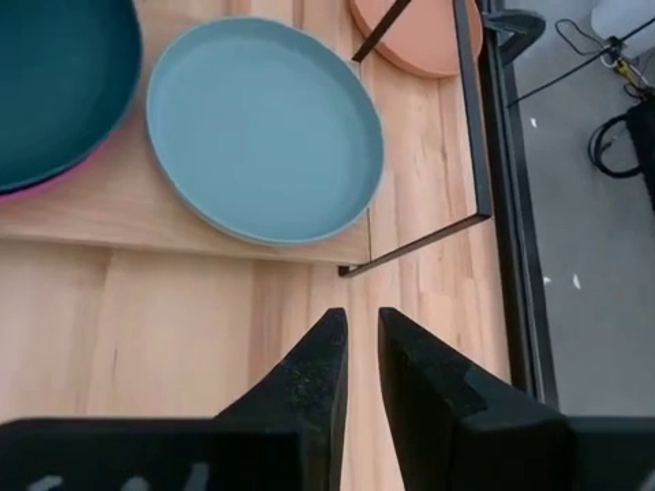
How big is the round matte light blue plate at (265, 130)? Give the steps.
True size ≈ 18.2 cm
Edge pixels: (196, 27), (334, 234)
Size in the image = √((334 − 196)² + (234 − 27)²) = 249 px
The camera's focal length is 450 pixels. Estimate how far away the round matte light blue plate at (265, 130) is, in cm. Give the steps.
Depth = focal length × true size / size in the image = 450 × 18.2 / 249 = 32.9 cm
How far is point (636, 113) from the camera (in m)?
2.157
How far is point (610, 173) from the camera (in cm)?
211.0
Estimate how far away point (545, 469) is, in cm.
4.2
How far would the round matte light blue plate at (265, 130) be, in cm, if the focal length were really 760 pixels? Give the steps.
Depth = focal length × true size / size in the image = 760 × 18.2 / 249 = 55.6 cm
